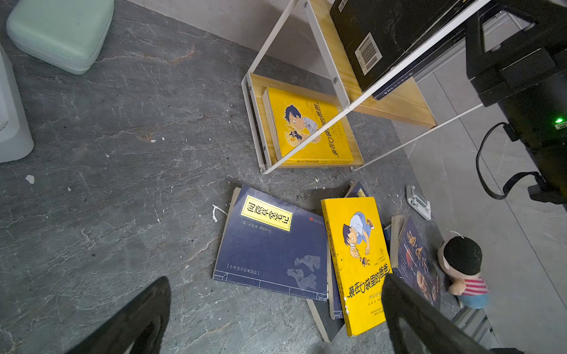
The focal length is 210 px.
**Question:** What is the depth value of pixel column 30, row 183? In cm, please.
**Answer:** 22.5

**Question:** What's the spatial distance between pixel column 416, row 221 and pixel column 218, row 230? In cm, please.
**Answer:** 62.3

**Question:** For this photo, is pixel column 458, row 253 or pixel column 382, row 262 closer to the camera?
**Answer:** pixel column 382, row 262

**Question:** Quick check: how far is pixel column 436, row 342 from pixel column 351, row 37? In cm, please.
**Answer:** 32.3

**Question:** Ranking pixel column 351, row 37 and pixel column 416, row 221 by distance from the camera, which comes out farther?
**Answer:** pixel column 416, row 221

